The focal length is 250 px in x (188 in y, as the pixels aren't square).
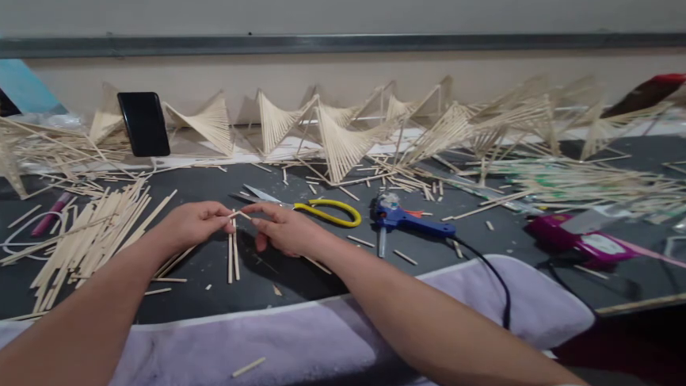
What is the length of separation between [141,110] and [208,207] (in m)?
0.332

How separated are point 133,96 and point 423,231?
60.3 centimetres

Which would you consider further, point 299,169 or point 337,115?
point 337,115

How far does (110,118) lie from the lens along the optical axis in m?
0.416

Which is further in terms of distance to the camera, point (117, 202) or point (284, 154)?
point (284, 154)

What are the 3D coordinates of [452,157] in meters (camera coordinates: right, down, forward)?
(0.236, -0.109, 0.696)

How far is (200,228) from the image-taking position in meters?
0.262

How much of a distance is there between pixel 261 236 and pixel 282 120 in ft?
1.213

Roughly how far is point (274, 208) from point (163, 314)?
211 mm

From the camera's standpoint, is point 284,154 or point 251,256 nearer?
point 251,256

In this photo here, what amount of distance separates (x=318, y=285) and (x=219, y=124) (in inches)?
18.10

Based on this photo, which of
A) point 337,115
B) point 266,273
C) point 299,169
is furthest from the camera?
point 337,115

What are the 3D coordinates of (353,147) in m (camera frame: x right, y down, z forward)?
(0.013, -0.114, 0.504)

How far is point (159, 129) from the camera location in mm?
419

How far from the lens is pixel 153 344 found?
203 mm

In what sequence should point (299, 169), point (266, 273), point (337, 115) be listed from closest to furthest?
1. point (266, 273)
2. point (299, 169)
3. point (337, 115)

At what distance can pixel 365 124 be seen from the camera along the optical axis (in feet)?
2.643

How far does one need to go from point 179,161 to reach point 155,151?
0.058m

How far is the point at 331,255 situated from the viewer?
0.289 m

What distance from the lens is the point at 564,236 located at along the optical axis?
1.617 feet

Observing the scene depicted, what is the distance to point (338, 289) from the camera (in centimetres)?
32.5

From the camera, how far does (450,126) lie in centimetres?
60.6

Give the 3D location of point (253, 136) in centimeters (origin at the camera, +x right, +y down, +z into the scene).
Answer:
(-22.7, -19.3, 60.8)
